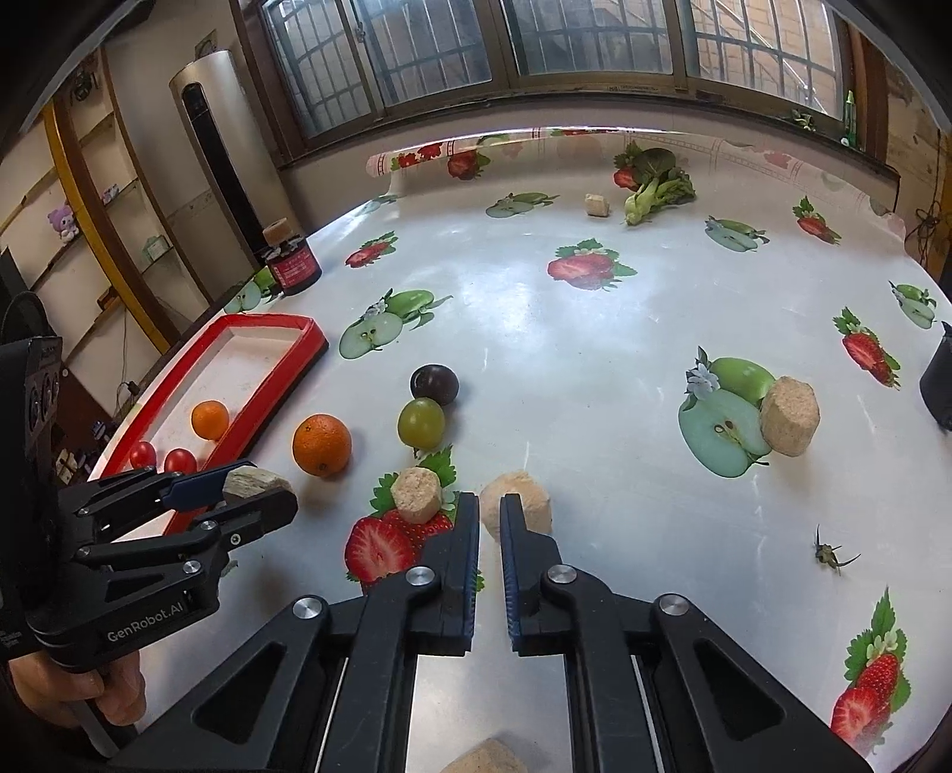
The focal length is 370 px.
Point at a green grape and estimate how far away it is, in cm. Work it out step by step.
Position in the image: (421, 422)
Endpoints: (421, 398), (421, 448)
Span in pixels = 448 − 398 = 50 px
Actual span ≈ 2.6 cm
Distance from the camera = focal length × actual span ÷ span in pixels = 370 × 2.6 ÷ 50 = 19.2 cm
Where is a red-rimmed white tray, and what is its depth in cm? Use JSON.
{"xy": [266, 350], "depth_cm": 31.0}
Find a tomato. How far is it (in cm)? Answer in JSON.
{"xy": [179, 460], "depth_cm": 20.7}
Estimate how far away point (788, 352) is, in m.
0.188
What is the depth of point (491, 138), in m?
0.395
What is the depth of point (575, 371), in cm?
21.4
